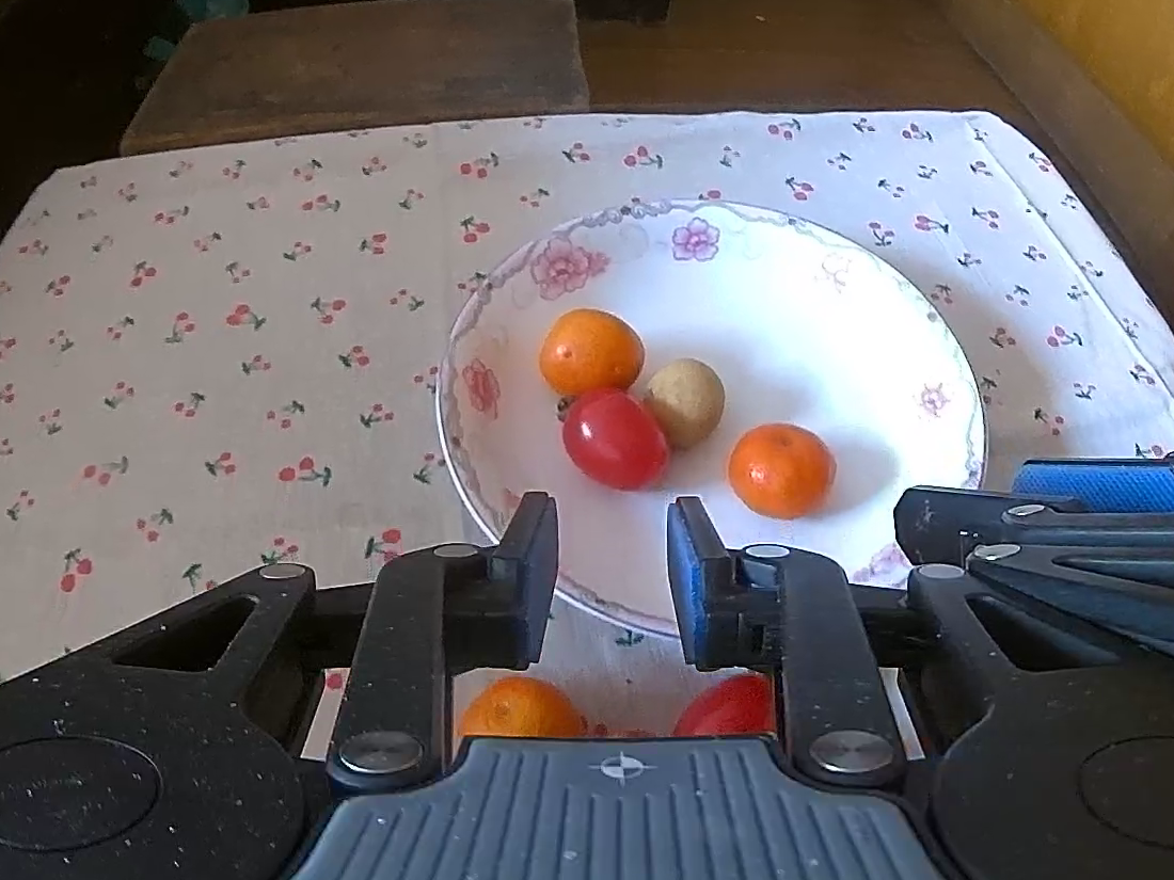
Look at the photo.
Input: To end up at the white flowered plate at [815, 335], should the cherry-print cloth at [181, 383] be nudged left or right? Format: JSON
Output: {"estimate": "right"}
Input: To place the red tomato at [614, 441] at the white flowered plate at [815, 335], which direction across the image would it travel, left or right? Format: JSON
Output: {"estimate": "right"}
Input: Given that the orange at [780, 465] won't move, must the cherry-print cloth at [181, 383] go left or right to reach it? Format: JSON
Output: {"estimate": "right"}
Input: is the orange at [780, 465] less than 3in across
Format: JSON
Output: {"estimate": true}
